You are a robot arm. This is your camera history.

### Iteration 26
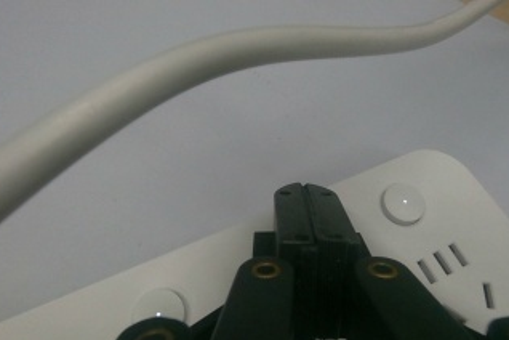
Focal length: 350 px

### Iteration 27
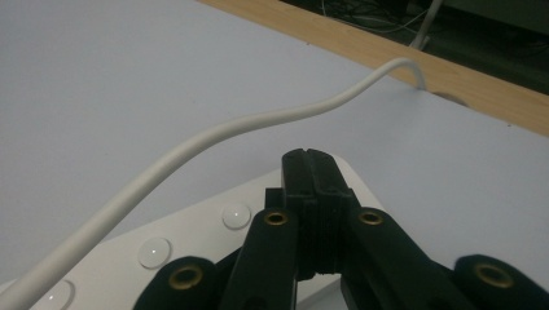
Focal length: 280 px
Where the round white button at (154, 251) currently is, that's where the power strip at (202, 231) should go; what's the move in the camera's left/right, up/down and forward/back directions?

left: 21 mm / down: 7 mm / back: 8 mm

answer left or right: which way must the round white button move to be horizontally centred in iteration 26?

left

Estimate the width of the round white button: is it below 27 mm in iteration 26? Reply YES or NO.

YES

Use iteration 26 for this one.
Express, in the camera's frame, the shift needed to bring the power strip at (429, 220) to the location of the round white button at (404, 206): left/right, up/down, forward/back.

left: 9 mm / up: 5 mm / forward: 0 mm

